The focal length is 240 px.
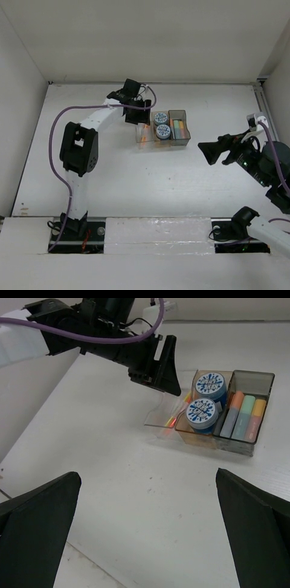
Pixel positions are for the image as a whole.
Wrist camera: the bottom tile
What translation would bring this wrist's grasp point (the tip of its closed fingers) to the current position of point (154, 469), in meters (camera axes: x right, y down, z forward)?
(0.020, 0.039, 0.382)

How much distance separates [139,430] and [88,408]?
21.5cm

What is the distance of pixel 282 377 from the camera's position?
507 mm

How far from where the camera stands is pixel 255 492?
0.330 feet

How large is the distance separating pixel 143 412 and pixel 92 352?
0.828 ft

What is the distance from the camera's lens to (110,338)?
382mm

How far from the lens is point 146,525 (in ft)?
1.57

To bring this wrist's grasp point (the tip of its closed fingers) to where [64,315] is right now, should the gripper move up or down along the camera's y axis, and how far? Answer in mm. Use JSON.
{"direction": "up", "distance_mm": 199}

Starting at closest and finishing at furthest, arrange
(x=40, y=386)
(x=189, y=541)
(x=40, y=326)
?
(x=40, y=326)
(x=189, y=541)
(x=40, y=386)

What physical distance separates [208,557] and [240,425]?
0.837ft

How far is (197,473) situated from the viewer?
1.589 feet

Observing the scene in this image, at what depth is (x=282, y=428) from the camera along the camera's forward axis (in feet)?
1.49

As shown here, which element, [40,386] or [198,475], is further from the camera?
[40,386]

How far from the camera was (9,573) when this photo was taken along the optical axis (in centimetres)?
8.0

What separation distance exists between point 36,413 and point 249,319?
76.3cm

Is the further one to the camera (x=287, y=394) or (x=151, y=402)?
(x=151, y=402)

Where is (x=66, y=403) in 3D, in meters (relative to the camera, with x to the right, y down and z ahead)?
(-0.258, -0.130, 0.796)

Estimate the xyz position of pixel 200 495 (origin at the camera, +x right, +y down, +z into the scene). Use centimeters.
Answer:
(10.8, 10.3, 45.9)

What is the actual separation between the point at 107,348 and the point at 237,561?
0.37m

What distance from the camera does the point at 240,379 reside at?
19.10 inches

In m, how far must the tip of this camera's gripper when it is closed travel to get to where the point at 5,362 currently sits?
0.30

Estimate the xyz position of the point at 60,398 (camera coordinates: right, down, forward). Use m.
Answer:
(-0.286, -0.153, 0.826)

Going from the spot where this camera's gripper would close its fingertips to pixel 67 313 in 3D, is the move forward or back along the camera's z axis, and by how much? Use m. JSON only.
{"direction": "forward", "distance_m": 0.190}

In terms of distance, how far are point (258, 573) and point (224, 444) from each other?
1.251 ft

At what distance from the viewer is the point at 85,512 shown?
554 millimetres

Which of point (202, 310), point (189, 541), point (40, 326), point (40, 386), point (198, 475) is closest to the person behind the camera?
point (40, 326)

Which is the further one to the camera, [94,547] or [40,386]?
[40,386]
